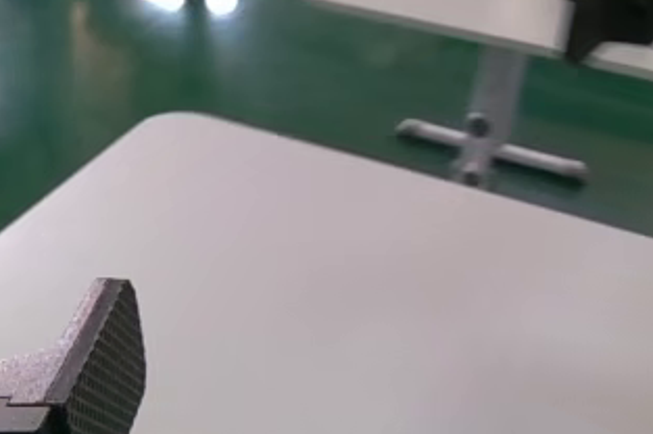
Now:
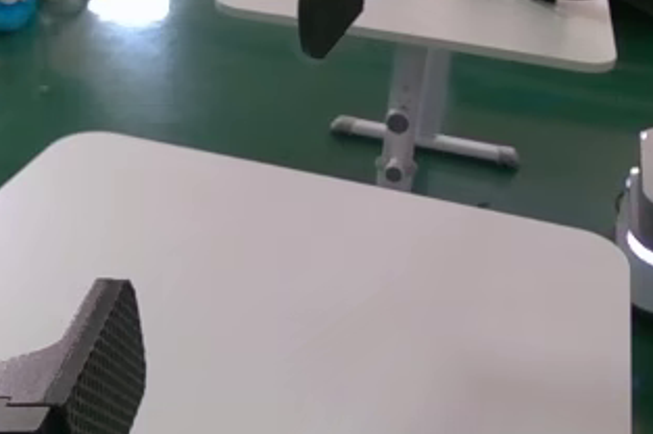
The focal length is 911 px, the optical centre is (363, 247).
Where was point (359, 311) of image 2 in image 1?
[453, 314]
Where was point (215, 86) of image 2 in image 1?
[283, 81]
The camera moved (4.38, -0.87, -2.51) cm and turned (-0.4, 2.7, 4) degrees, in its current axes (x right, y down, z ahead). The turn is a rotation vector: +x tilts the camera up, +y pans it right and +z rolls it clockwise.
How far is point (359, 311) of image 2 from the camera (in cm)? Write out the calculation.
Same point in image 1: (453, 314)
Lens distortion: small
With the camera's turn undone = (453, 314) rotated by (0.4, -2.7, -4) degrees = (414, 302)
Shift in x = 414 − 359 = 55 px
Pixels from centre = 414 − 363 = 51 px
Depth = (focal length × move right − pixels from centre × move ahead) / shift = (911 × 4.38 − 51 × (-2.51)) / 55 = (3990.18 − (-128.01)) / 55 = 4118.19 / 55 = 74.9 cm
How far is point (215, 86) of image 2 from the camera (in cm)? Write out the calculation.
Same point in image 1: (283, 81)
Lens distortion: small
With the camera's turn undone = (283, 81) rotated by (0.4, -2.7, -4) degrees = (228, 81)
Shift in x = 228 − 215 = 13 px
Pixels from centre = 228 − 363 = -135 px
Depth = (focal length × move right − pixels from centre × move ahead) / shift = (911 × 4.38 − (-135) × (-2.51)) / 13 = (3990.18 − 338.85) / 13 = 3651.33 / 13 = 280.9 cm
